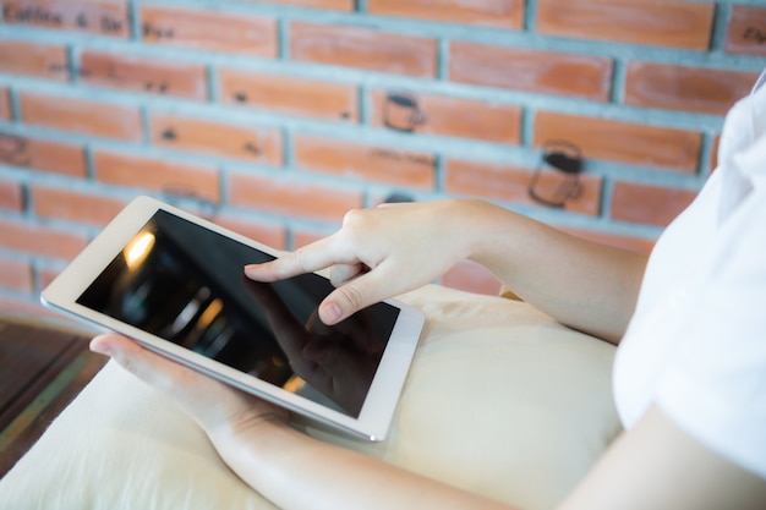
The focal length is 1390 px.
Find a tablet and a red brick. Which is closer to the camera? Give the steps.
Tablet: at (240, 318), depth ≈ 97.8 cm
Red brick: at (622, 141), depth ≈ 139.3 cm
Comparison: 97.8 < 139.3
Closer: tablet
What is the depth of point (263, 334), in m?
0.969
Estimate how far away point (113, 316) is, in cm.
92.9
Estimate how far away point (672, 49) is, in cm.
132.9
